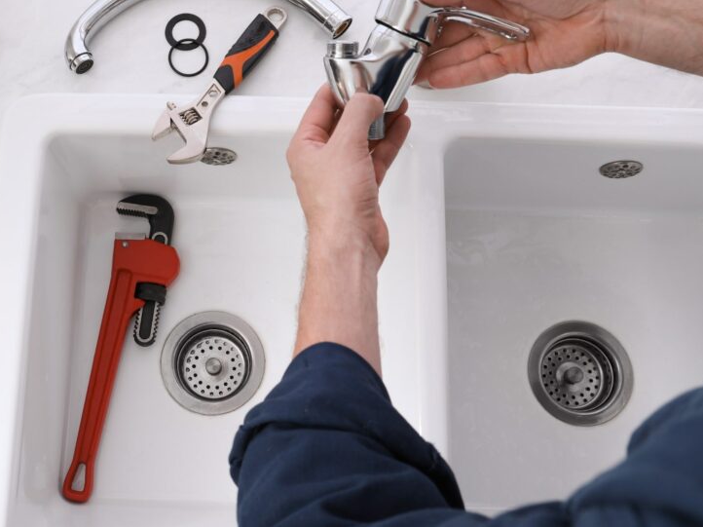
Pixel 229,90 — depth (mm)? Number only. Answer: 962
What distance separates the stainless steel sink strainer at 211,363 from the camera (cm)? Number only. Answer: 99.8
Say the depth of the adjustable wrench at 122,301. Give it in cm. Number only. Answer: 99.9
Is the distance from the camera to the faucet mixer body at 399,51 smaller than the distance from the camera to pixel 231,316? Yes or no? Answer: yes
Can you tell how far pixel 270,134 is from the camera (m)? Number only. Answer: 0.935
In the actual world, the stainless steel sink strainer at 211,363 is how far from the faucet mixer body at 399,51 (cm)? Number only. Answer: 35.8
